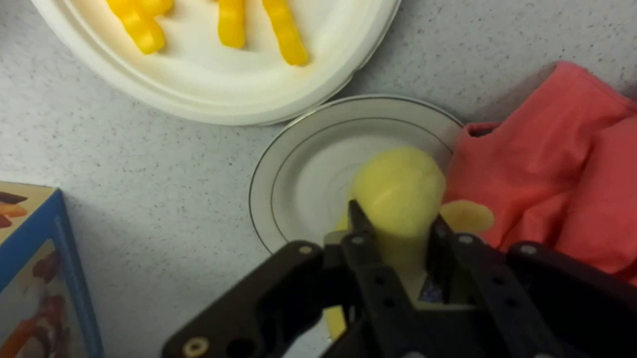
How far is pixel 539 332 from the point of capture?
77 mm

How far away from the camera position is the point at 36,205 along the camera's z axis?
23.3 centimetres

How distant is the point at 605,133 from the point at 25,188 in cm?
34.9

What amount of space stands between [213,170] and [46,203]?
11.1 cm

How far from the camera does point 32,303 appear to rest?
9.36 inches

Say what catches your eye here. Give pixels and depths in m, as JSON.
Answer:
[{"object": "plate", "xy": [308, 189], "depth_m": 0.243}, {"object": "yellow plush toy", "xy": [400, 181], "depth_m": 0.146}]

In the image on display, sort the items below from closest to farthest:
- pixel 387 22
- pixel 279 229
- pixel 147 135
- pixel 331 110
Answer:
pixel 387 22 < pixel 331 110 < pixel 147 135 < pixel 279 229

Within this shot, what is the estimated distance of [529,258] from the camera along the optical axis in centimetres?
11.6

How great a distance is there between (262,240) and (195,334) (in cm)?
17.3

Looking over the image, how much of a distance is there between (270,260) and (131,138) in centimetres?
16.0

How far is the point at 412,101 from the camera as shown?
0.20 m

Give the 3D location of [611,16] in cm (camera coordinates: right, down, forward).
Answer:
(15.1, -8.5, 19.0)

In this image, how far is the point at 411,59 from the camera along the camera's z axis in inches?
7.93

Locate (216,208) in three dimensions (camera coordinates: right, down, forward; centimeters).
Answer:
(-7.4, 2.0, 25.9)

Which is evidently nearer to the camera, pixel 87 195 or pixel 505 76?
pixel 505 76

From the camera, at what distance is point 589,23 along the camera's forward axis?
0.19 m

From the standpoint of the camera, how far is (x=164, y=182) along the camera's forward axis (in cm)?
24.6

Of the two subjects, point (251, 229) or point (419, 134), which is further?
point (251, 229)
